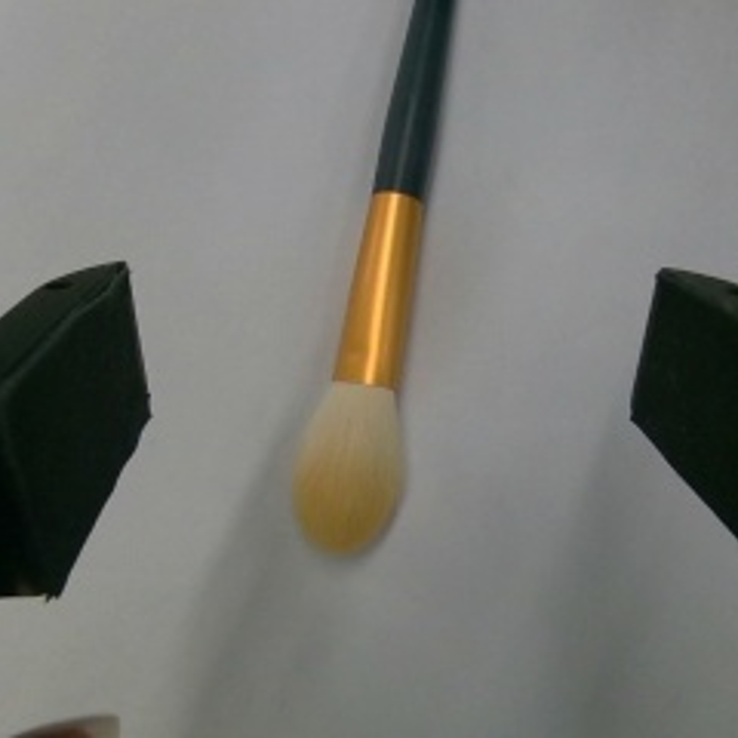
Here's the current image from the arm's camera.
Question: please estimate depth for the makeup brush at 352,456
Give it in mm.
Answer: 143

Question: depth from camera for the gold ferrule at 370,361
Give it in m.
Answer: 0.152

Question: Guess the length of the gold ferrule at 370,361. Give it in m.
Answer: 0.045

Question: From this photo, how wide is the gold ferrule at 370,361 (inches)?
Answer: 0.5

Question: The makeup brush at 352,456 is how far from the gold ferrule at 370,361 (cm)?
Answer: 2.3

